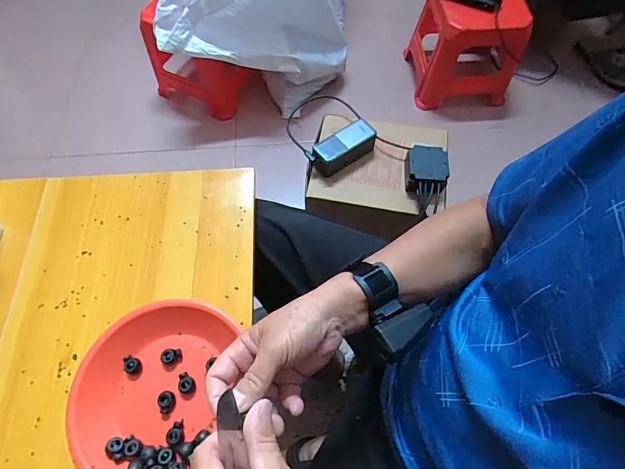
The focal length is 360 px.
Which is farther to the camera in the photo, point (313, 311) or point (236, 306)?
point (236, 306)

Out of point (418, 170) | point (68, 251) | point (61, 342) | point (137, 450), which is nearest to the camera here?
point (137, 450)

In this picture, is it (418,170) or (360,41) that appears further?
(360,41)

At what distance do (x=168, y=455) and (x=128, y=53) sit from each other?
138.4cm

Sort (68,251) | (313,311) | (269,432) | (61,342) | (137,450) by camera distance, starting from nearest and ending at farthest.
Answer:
(269,432) → (313,311) → (137,450) → (61,342) → (68,251)

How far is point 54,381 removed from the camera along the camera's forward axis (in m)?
0.414

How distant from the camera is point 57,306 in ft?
1.476

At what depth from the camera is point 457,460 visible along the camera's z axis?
31.0 centimetres

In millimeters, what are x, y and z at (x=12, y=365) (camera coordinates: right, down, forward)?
(-344, 151, 420)

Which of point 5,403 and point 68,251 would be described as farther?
point 68,251

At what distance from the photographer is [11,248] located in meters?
0.478

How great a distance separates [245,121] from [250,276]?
802 mm

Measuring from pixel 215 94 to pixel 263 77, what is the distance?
0.146 meters

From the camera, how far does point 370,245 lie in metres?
0.545

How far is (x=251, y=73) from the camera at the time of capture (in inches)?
40.51

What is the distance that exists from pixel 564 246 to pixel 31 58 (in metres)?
1.612

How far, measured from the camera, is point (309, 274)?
1.682 feet

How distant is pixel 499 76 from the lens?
1.135m

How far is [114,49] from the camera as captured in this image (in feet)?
4.259

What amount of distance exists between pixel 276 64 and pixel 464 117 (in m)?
0.588

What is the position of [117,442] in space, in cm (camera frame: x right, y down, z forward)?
(-20.1, 21.5, 37.6)

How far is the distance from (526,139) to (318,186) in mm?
826

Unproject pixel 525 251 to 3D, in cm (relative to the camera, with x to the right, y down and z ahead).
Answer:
(17.8, 1.4, 30.5)
